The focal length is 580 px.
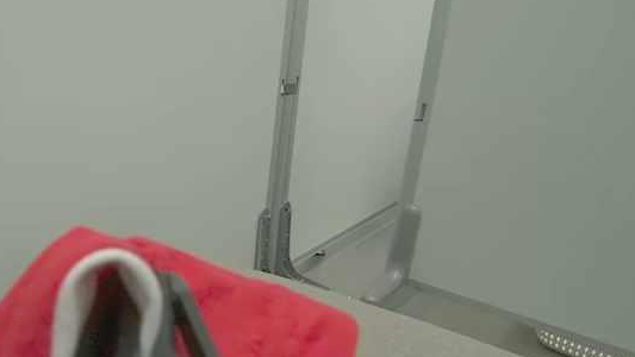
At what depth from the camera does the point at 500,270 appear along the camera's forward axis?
56.26 inches

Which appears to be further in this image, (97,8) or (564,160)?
(564,160)

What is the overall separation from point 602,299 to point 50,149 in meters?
1.137

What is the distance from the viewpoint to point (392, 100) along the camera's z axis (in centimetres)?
161.5

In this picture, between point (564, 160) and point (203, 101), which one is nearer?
point (203, 101)

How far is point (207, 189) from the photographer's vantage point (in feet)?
3.555

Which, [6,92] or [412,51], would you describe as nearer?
[6,92]

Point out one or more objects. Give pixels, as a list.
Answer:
- garment [281, 352]

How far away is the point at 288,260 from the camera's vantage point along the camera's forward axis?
1337 millimetres

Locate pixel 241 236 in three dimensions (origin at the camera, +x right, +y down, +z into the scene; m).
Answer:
(-0.155, 0.118, 1.217)

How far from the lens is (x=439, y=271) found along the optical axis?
1497mm

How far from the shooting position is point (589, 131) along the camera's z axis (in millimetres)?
1300

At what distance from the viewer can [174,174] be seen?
99.4 cm

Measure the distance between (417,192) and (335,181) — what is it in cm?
18.6

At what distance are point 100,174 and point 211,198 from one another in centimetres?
29.3

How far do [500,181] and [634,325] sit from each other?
382mm

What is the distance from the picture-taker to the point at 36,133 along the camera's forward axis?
726 millimetres

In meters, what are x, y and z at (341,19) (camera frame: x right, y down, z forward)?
(0.041, -0.329, 1.317)
